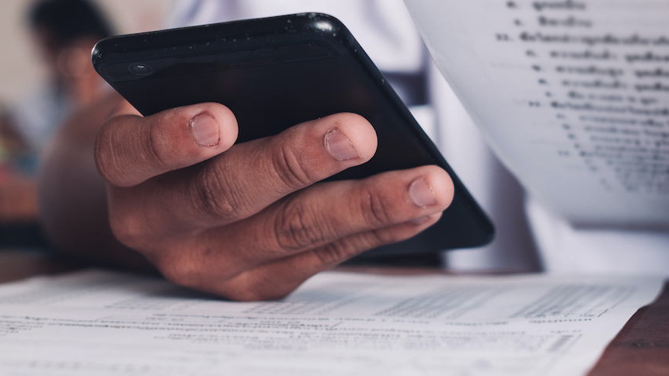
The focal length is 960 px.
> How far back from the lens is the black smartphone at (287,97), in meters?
0.33 m
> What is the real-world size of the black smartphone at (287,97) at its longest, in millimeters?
145 mm
